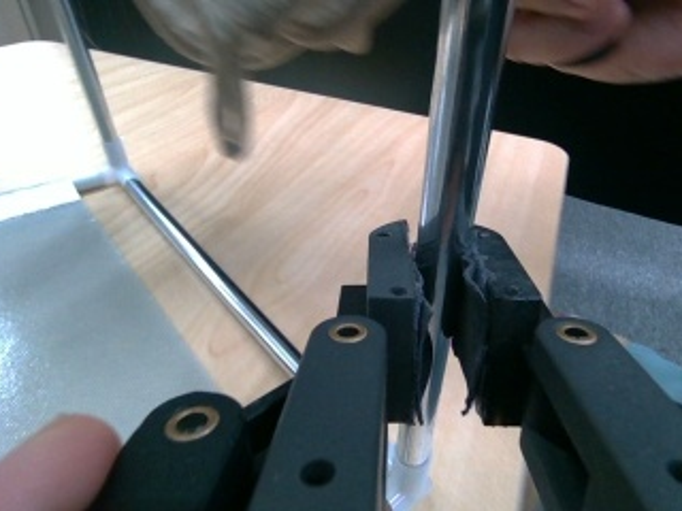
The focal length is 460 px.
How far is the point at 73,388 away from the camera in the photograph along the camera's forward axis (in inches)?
7.33

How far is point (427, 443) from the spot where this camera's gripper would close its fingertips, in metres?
0.038

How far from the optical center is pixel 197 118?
399 mm

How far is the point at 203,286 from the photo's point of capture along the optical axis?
23.3 cm

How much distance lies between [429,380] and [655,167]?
1237 mm

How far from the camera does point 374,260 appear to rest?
9.2cm

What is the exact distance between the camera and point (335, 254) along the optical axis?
0.253 m

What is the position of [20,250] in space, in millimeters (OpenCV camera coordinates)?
(-164, -3, 254)

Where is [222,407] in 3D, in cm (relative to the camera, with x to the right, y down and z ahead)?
(-1.6, 2.0, 6.4)

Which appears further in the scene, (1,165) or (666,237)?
(666,237)

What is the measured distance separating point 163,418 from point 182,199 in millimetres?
252

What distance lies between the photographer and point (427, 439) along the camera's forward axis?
0.109m

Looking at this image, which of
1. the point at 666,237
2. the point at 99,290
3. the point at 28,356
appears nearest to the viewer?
the point at 28,356

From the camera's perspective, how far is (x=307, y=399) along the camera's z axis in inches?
2.39

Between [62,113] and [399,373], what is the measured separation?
41.9cm

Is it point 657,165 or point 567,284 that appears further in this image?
point 567,284

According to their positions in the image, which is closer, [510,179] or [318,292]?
[318,292]

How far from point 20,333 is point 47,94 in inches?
12.18

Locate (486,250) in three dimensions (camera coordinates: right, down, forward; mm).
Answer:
(30, -1, 93)

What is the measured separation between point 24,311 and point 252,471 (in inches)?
7.81

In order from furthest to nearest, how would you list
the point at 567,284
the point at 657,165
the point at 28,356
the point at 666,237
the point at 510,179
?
the point at 666,237
the point at 567,284
the point at 657,165
the point at 510,179
the point at 28,356

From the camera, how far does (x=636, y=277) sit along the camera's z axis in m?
1.265

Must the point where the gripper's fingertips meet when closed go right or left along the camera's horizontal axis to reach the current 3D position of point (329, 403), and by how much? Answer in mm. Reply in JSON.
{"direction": "left", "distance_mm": 22}

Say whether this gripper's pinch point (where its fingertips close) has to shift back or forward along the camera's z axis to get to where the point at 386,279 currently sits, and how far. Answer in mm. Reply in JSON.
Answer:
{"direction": "back", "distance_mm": 27}

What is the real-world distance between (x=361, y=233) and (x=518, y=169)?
0.489 feet

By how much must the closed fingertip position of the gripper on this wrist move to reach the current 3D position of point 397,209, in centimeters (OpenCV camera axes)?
(1.5, -3.6, 17.8)

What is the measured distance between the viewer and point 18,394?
18.4 cm
